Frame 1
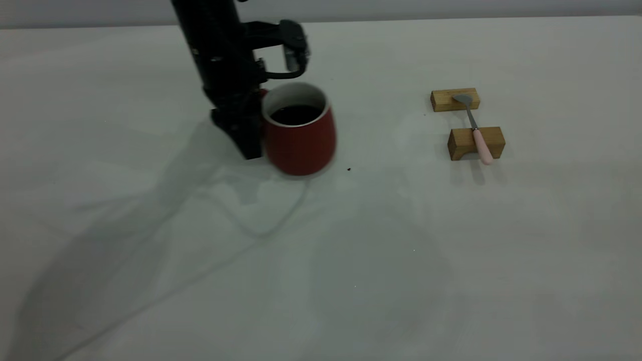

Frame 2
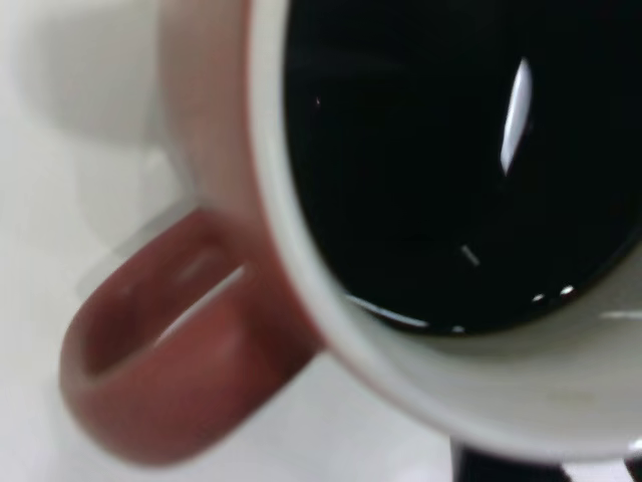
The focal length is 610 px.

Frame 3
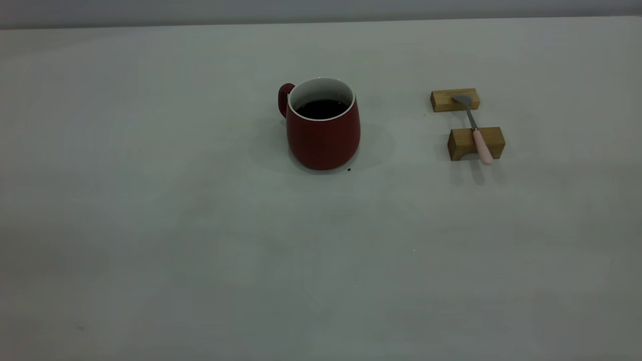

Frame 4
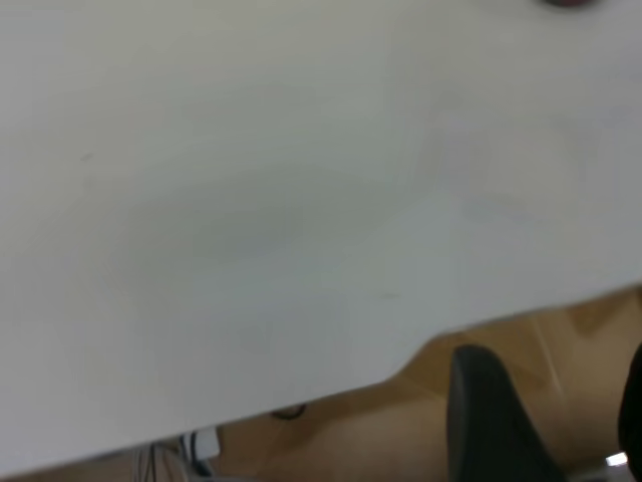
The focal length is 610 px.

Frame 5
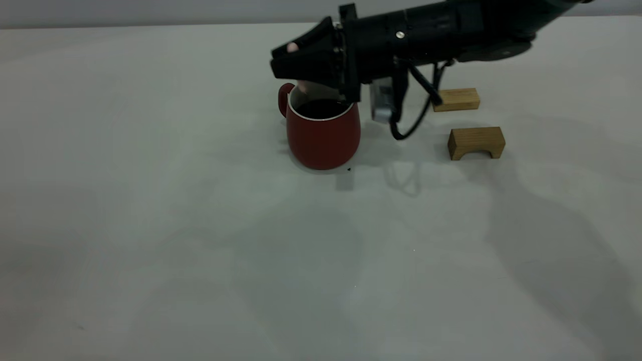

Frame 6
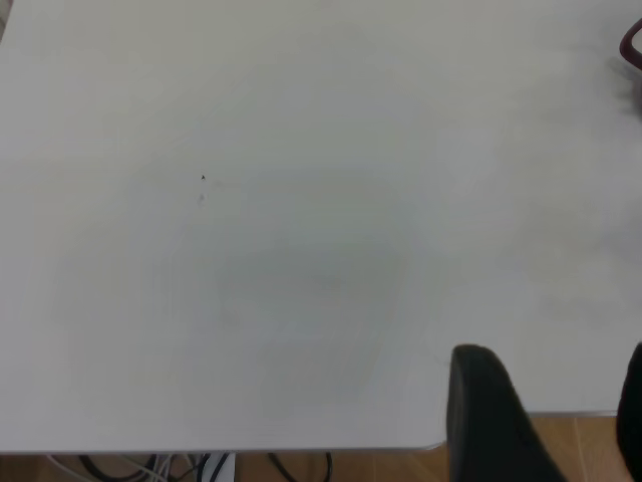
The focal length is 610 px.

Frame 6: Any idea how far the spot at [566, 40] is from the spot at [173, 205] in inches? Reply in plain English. Just about 16.3 inches.
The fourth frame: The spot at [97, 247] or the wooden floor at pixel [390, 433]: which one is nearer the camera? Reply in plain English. Looks like the spot at [97, 247].
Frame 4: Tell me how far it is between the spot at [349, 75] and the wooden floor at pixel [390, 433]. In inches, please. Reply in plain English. They're about 31.3 inches apart.
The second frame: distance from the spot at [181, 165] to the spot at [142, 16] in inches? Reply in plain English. The distance is about 1.4 inches.
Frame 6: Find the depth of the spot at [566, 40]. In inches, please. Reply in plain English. 24.2 inches.
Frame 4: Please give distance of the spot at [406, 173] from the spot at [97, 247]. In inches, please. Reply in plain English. About 9.8 inches.
